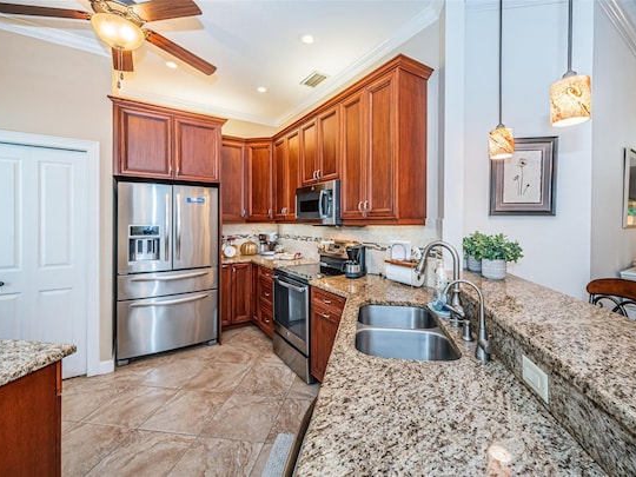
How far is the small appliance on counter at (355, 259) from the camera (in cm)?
281.6
